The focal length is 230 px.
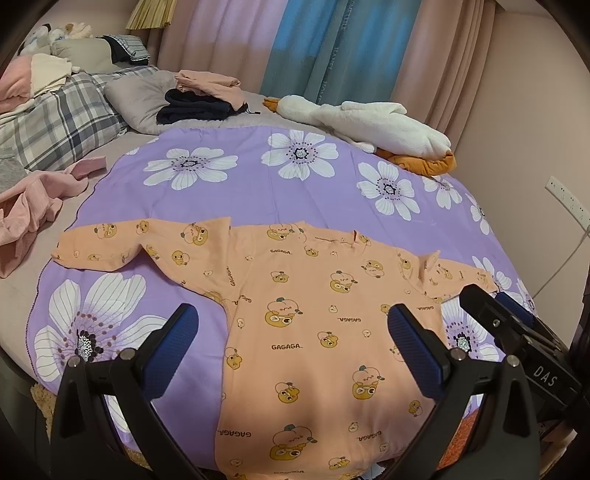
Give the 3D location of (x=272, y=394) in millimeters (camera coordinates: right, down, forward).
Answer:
(-24, 156, 193)

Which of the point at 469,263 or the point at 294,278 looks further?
the point at 469,263

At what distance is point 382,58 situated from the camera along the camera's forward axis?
3.381ft

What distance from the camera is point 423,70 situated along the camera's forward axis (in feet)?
3.354

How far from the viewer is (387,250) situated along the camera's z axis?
17.13 inches

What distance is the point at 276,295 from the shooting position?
0.967ft

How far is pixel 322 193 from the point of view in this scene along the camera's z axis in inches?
21.74

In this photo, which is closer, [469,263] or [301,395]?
[301,395]

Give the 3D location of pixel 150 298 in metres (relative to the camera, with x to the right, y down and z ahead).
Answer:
(-0.182, 0.072, 0.234)

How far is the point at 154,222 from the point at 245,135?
1.498 feet

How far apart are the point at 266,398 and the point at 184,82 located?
0.845m

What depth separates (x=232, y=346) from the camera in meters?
0.222

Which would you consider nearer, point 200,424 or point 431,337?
point 431,337

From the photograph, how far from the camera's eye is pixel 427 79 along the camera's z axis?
1.063 metres

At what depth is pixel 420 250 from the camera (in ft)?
1.594

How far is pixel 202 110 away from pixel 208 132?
0.095 meters

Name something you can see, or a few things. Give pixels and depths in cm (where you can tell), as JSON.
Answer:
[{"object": "grey pillow", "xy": [136, 97], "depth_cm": 56.0}, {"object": "pink garment", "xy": [25, 213]}, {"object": "plaid pillow", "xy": [55, 125]}]

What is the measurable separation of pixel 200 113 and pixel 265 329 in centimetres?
71.8
